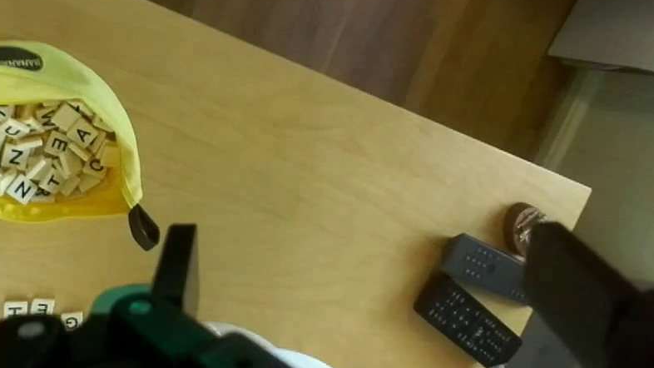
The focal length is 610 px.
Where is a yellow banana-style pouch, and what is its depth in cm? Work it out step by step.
Location: (71, 76)
Edge pixels: (23, 221), (60, 50)
Span in pixels = √((60 - 23)² + (221 - 50)²) = 175 px
Actual span ≈ 13.7 cm
Depth = focal length × actual span / span in pixels = 610 × 13.7 / 175 = 47.8 cm
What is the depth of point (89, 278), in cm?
55.1
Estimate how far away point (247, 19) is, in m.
1.295
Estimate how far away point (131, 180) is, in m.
0.478
